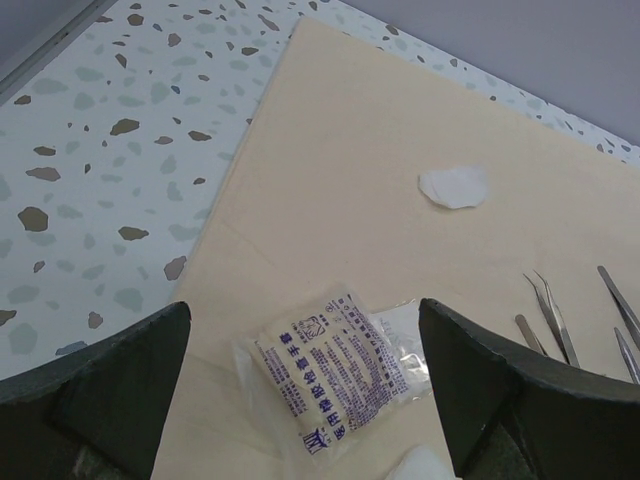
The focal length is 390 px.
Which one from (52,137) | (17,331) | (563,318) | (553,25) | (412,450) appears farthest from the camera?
(553,25)

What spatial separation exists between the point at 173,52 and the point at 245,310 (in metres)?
0.27

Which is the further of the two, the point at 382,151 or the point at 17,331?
the point at 382,151

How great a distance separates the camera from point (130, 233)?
273 mm

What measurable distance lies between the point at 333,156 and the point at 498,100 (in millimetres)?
287

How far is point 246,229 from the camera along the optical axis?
0.986ft

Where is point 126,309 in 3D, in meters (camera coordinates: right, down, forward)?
(-0.128, 0.042, 0.248)

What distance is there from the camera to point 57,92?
1.015 ft

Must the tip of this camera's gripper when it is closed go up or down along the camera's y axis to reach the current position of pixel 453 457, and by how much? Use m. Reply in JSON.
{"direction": "down", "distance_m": 0.039}

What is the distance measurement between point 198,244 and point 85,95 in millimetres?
165

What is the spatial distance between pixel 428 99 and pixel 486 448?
434 mm

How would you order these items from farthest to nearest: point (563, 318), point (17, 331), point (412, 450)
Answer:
point (563, 318) > point (412, 450) > point (17, 331)

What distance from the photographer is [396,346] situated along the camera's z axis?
0.953ft

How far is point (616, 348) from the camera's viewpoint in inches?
14.32

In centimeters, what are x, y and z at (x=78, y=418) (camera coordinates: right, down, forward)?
(-5.1, 3.6, 7.9)

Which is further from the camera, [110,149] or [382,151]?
[382,151]

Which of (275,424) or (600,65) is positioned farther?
(600,65)

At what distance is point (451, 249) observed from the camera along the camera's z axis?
356mm

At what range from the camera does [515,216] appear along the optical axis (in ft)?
1.33

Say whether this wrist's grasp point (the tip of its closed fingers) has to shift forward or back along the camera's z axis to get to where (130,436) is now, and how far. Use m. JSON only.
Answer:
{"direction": "back", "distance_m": 0.048}

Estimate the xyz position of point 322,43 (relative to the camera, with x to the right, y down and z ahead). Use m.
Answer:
(-0.005, -0.230, 0.446)

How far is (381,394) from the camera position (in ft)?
0.83

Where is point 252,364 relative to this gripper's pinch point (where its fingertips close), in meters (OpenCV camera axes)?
(-0.037, 0.049, 0.089)

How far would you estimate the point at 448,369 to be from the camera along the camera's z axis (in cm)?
11.7

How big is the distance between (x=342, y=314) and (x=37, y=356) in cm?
18.4

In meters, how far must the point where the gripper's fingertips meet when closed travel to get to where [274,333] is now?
0.10
